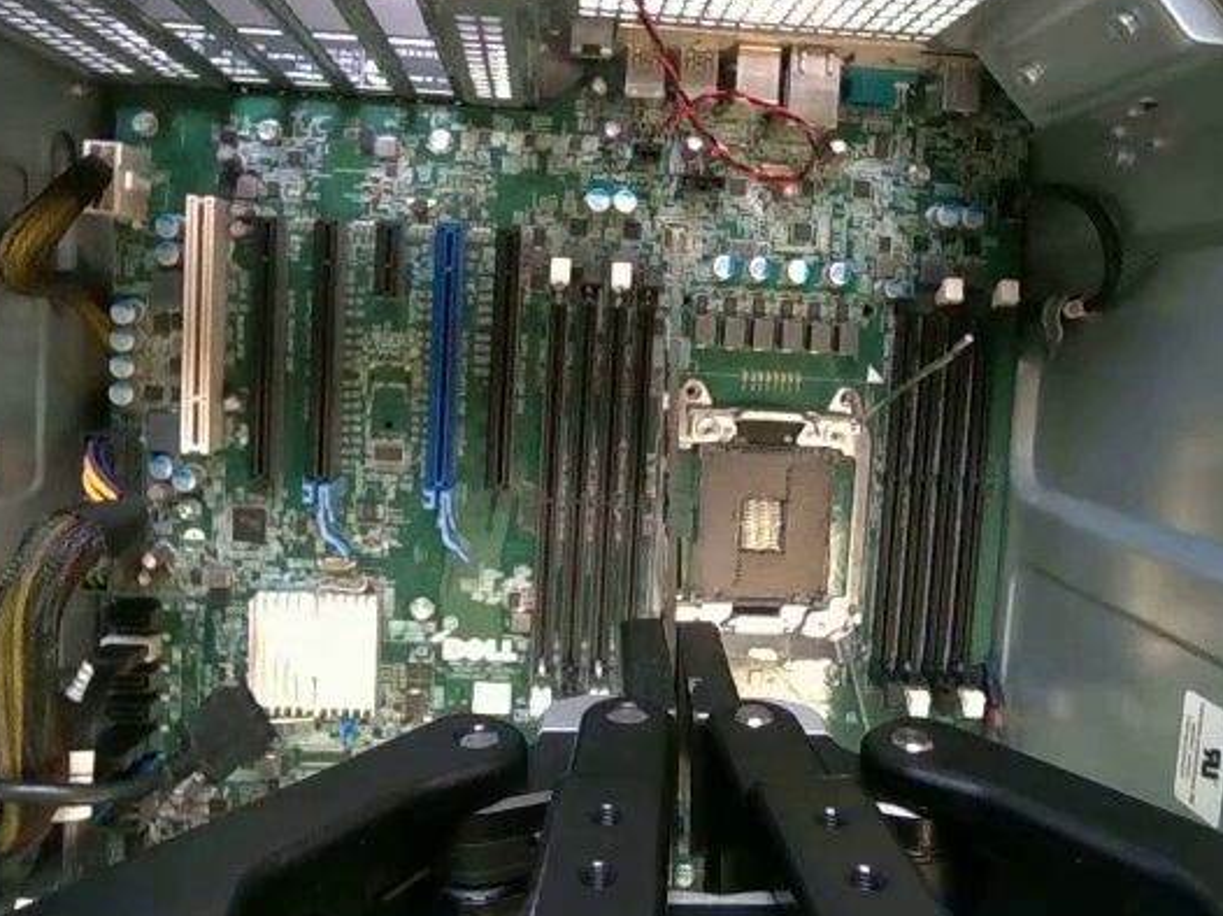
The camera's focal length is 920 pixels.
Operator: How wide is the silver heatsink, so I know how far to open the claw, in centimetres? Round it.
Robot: Roughly 4 centimeters.
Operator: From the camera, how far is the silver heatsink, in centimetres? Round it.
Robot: Its depth is about 32 centimeters.
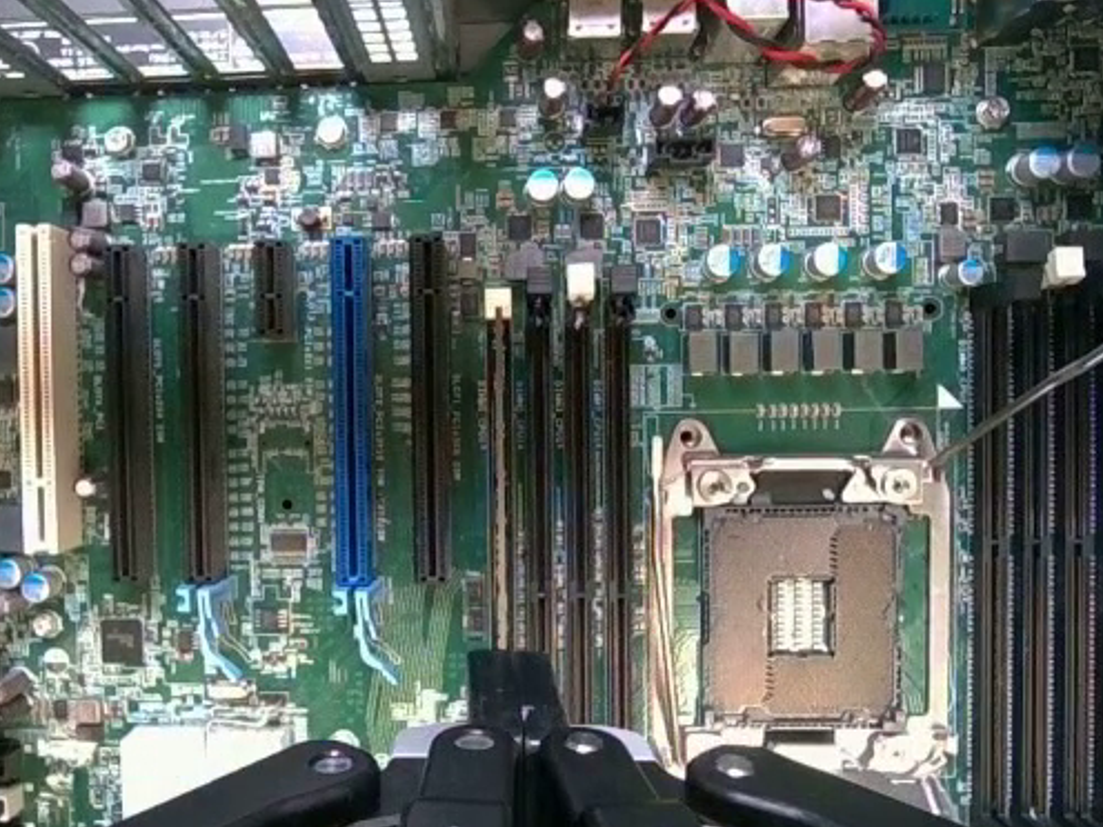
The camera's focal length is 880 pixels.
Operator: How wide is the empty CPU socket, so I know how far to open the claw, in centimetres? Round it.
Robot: Roughly 5 centimeters.
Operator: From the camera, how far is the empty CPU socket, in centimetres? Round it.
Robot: Its depth is about 23 centimeters.
